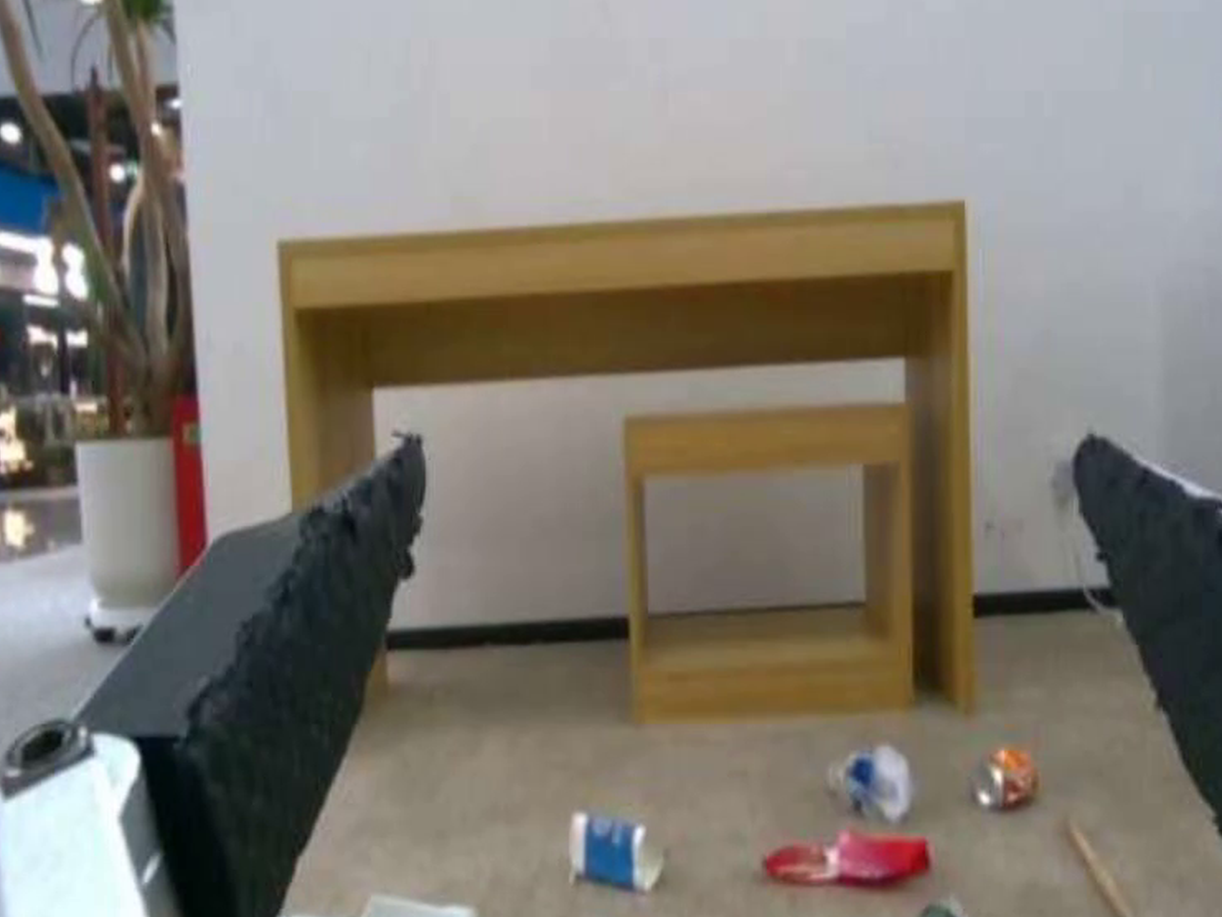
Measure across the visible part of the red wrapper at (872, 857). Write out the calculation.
Actual span ≈ 21.6 cm
Endpoints: (769, 855), (929, 859)
Span in pixels = √((929 - 769)² + (859 - 855)²) = 160 px
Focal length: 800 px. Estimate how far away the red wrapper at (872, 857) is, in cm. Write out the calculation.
Distance from the camera = focal length × actual span / span in pixels = 800 × 21.6 / 160 = 108.0 cm
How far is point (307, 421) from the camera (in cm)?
158.9
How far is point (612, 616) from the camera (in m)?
2.227
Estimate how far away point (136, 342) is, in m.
2.439
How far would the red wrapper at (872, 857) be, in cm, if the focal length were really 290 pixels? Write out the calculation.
Distance from the camera = focal length × actual span / span in pixels = 290 × 21.6 / 160 = 39.1 cm
